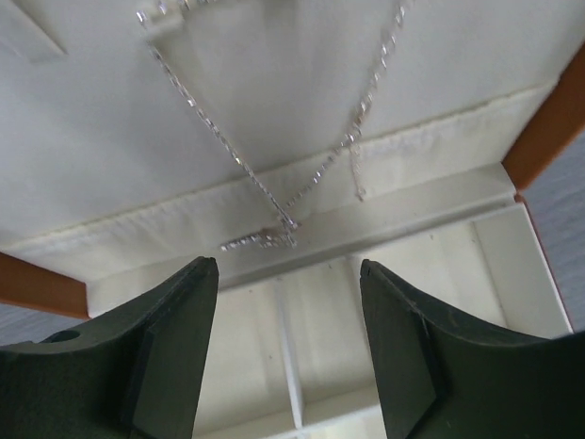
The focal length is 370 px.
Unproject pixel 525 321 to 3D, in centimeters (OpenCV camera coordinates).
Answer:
(13.1, 5.8, 20.4)

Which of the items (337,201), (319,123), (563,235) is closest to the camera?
(319,123)

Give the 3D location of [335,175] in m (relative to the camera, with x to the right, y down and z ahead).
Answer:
(0.018, -0.018, 0.152)

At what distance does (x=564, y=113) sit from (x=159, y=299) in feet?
0.518

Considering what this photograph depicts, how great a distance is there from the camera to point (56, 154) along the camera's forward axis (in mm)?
103

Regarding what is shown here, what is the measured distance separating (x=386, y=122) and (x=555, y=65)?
0.062 meters

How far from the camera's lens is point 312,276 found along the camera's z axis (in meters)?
0.234

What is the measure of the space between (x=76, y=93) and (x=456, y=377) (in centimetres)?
10.1

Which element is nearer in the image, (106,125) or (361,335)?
(106,125)

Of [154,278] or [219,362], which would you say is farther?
[219,362]

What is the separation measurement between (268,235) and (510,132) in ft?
0.388

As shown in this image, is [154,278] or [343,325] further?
[343,325]

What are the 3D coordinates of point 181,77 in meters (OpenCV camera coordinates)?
(-0.027, -0.035, 0.091)

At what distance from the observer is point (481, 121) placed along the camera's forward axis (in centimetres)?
14.4

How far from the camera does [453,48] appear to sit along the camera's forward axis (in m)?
0.107

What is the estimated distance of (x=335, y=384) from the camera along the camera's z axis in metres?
0.224

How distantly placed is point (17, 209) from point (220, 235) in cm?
7.7

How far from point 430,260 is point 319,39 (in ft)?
0.579

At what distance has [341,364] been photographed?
0.742 feet

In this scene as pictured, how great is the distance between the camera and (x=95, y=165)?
11.2cm

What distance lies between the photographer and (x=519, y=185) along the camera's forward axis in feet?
0.584

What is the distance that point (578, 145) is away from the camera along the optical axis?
0.242 m

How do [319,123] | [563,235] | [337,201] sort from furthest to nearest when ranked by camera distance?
[563,235] > [337,201] > [319,123]
